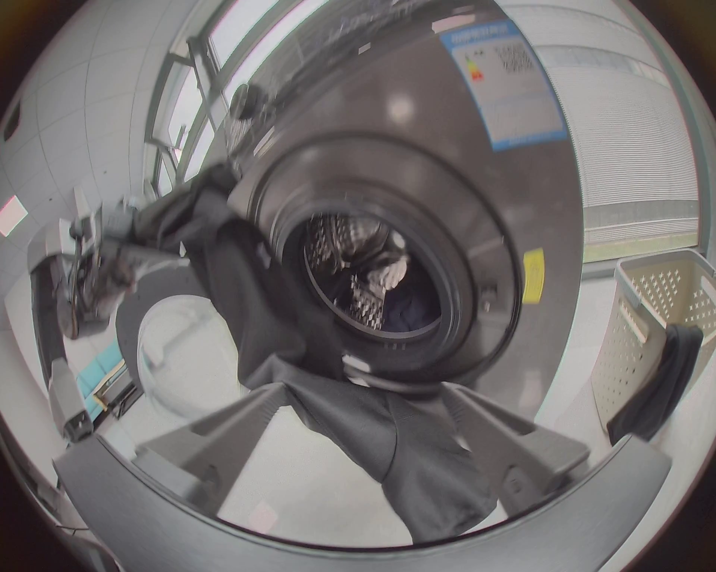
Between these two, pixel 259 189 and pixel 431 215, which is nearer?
pixel 431 215

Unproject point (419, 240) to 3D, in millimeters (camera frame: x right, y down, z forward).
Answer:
(64, -47, 195)

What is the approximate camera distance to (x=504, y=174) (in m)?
0.120

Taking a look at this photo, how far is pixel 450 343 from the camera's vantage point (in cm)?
25.0

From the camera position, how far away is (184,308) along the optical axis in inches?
12.05

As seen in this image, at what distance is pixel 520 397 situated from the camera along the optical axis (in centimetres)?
22.6

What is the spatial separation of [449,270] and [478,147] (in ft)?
0.404

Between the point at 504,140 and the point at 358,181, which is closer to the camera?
the point at 504,140

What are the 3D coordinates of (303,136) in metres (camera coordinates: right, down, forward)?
(-0.063, -0.169, 0.182)

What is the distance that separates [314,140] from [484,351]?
0.335 metres

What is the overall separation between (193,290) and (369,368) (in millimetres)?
400

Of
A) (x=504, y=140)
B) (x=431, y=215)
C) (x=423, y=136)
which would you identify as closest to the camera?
(x=504, y=140)

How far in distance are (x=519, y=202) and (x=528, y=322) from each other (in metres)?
0.131

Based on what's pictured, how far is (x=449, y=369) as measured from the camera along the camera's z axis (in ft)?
0.915

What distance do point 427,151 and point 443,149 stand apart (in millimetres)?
14

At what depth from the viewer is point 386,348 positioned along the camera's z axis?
383 mm

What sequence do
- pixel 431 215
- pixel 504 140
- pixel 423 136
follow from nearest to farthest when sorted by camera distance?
pixel 504 140 → pixel 423 136 → pixel 431 215

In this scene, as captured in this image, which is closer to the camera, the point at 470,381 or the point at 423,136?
the point at 423,136

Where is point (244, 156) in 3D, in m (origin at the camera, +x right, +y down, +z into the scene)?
(-0.172, -0.193, 0.231)

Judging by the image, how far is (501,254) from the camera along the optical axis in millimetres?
158

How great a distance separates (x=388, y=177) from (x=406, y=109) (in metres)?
0.066

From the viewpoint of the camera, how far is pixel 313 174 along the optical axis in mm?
213

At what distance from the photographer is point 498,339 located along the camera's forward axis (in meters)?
0.204
